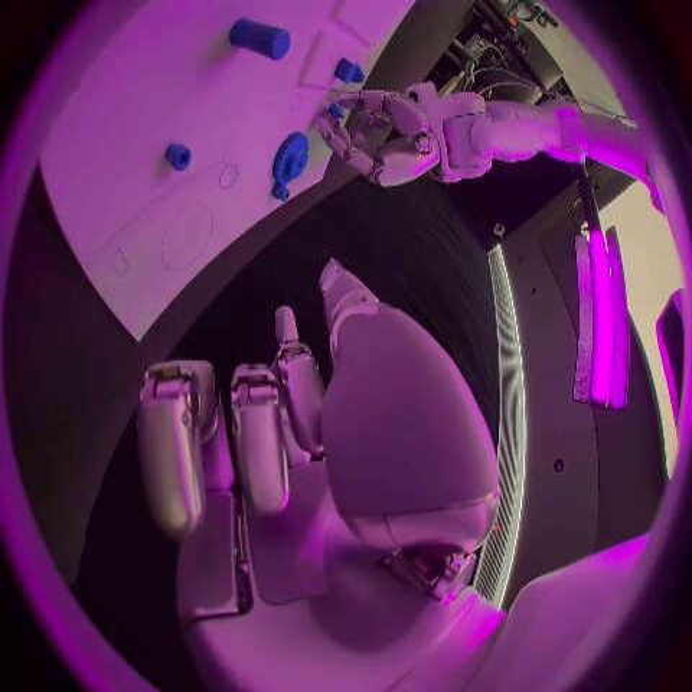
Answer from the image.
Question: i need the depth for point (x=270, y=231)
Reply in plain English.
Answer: Along the camera's viewing axis, point (x=270, y=231) is 31.4 cm out.

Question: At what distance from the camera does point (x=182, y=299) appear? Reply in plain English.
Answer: Point (x=182, y=299) has a depth from the camera of 19.6 cm.

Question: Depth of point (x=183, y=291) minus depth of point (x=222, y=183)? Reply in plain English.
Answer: Point (x=183, y=291) is more remote from the camera than point (x=222, y=183) by 5.0 cm.

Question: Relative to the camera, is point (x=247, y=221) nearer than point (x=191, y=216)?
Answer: no

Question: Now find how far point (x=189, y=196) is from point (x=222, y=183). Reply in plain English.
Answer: The distance from point (x=222, y=183) to point (x=189, y=196) is 3.9 cm.

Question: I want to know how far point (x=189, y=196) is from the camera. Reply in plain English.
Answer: In this image, the depth of point (x=189, y=196) is roughly 11.6 cm.

